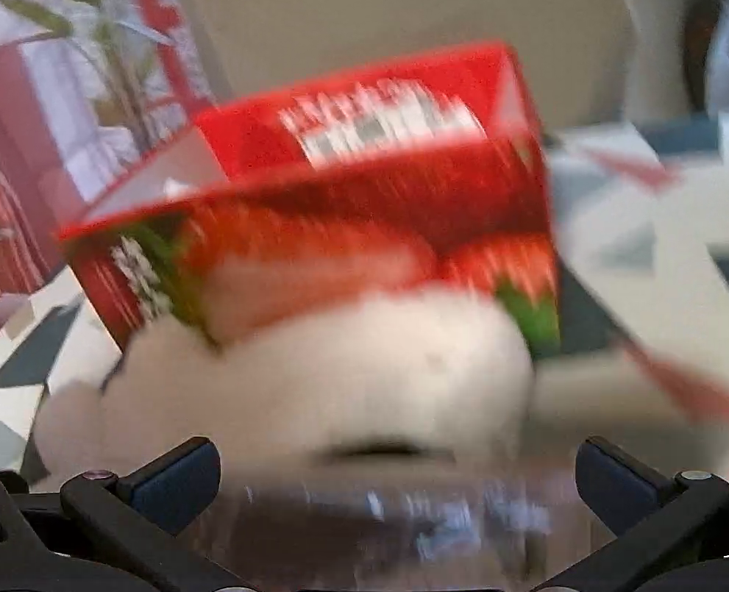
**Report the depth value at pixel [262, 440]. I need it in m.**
Around 0.25 m

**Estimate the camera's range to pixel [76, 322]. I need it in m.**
Around 0.51 m

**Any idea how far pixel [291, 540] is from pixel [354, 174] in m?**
Around 0.17 m

